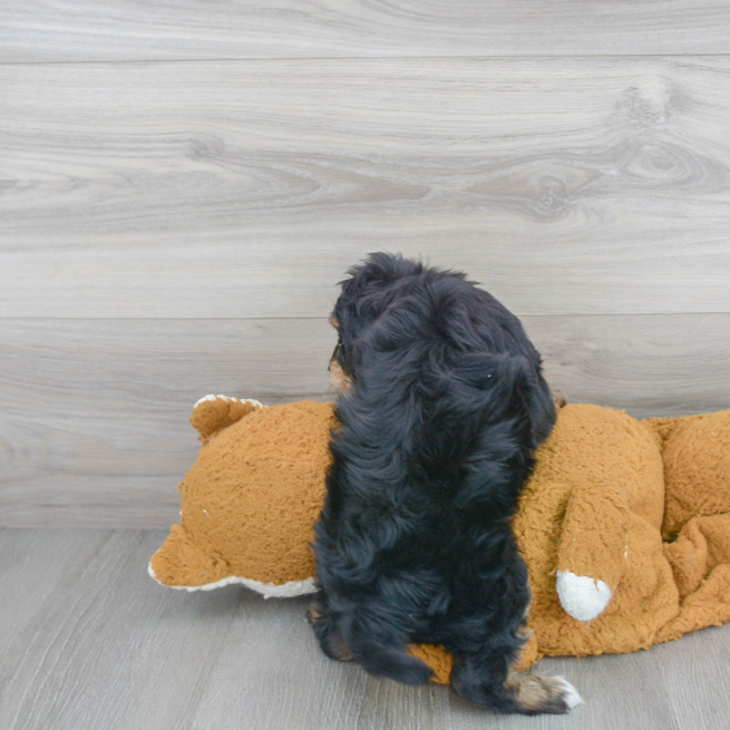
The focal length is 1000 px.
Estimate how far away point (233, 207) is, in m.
0.849
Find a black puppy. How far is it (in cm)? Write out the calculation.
Location: (430, 484)
Edges: (417, 263), (457, 691)
Apparent span = sqrt((457 - 417)^2 + (691 - 263)^2) = 430 px
Actual span: about 28.2 cm
Depth = focal length * actual span / apparent span = 1000 * 28.2 / 430 = 65.6 cm
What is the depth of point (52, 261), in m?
0.869
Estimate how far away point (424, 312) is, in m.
0.664
